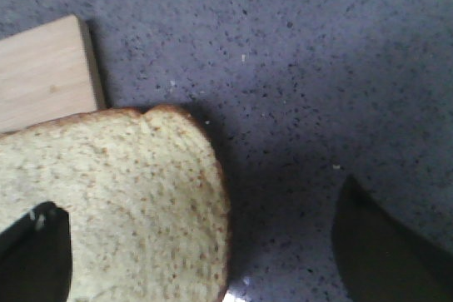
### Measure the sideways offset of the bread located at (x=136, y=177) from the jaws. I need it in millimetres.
30 millimetres left

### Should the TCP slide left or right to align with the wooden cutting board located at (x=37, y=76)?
Left

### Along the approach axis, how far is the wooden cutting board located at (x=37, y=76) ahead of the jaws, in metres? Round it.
0.13 metres

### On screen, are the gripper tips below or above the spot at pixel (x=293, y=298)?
Above

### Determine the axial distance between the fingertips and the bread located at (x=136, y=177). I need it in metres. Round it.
0.08 metres

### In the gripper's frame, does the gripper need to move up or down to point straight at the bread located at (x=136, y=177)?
Down

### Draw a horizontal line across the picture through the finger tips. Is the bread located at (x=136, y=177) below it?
No

